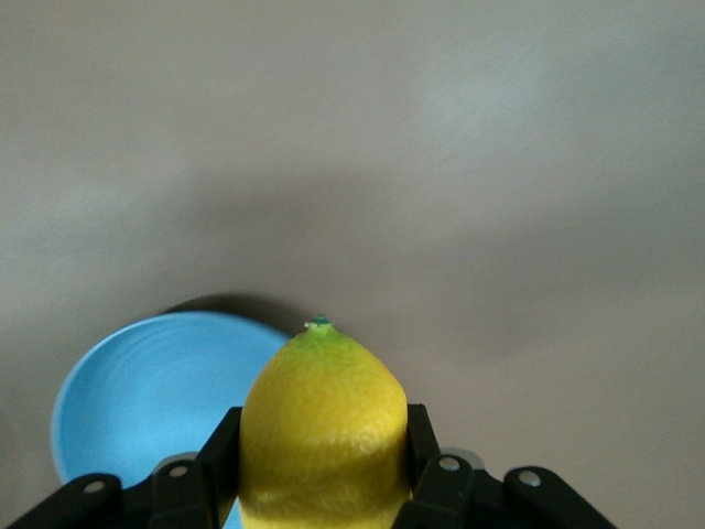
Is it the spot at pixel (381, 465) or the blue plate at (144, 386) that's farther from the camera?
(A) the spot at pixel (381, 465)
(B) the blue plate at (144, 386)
B
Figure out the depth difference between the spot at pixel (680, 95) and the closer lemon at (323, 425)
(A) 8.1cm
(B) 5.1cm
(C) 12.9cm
C
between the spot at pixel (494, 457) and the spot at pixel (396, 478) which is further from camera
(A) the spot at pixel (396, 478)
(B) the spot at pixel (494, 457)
B
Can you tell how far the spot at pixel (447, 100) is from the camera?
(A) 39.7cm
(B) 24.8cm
B
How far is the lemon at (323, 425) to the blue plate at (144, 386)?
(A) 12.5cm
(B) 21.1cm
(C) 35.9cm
B
